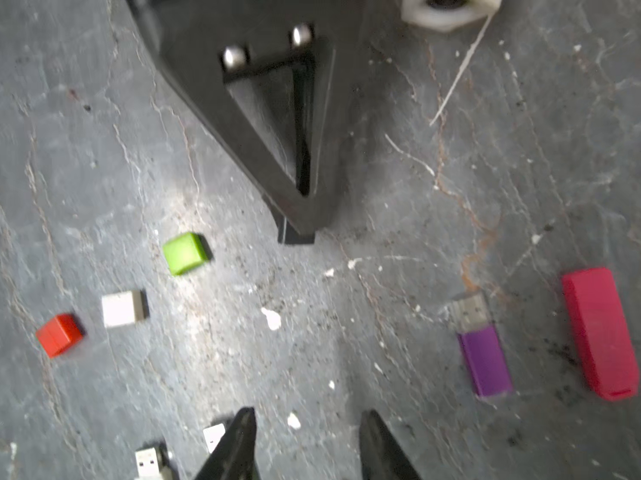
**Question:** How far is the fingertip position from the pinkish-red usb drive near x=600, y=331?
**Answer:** 14.5 centimeters.

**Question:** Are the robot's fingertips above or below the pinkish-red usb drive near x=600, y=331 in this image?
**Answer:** Below.

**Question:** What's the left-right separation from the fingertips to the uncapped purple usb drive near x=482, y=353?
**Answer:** 8.2 centimeters to the right.

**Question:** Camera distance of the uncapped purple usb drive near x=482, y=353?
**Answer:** 14.2 centimeters.

